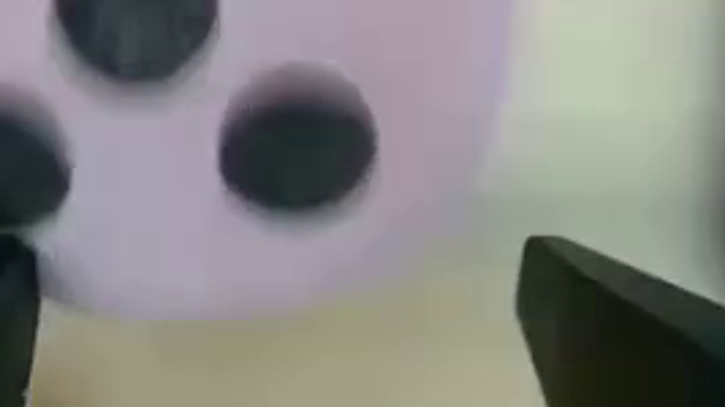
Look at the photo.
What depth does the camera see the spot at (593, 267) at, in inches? 3.9 inches.
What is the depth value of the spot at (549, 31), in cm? 17.2 centimeters.
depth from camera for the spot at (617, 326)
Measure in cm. 9.1 centimeters.
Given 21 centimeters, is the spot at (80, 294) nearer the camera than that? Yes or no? Yes.
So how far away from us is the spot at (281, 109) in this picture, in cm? 10.3 centimeters.
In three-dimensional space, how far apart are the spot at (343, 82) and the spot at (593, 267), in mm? 34 millimeters.
